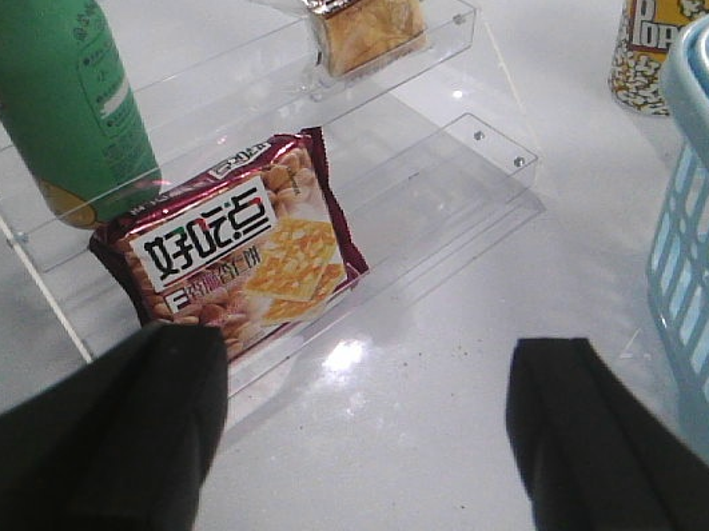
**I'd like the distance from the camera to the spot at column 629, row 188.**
20.6 in.

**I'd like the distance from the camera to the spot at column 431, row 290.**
18.6 in.

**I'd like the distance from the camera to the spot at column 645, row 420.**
3.5 in.

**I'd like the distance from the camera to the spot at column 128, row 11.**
29.1 in.

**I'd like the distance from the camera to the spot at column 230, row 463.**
15.8 in.

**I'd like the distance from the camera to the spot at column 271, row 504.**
15.1 in.

